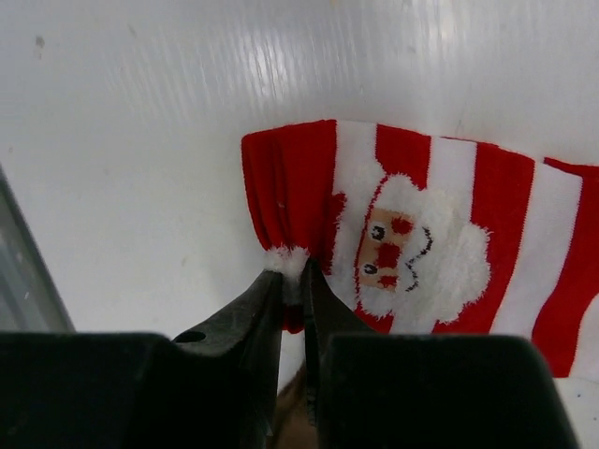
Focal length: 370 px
The distance from the camera to point column 540, row 94 is 4.7 inches.
Measured from the camera, point column 359, row 174 is 4.8 inches away.
From where the picture was taken, point column 387, row 259 is about 5.0 inches away.
In camera coordinates, point column 286, row 129 has a depth of 4.9 inches.
The z-distance from the camera to point column 475, row 204 is 4.8 inches.
The real-world distance between point column 540, row 94 and point column 387, row 259 is approximately 2.9 inches.
The segment joining point column 359, row 174 and point column 129, row 70 has a length of 3.8 inches.
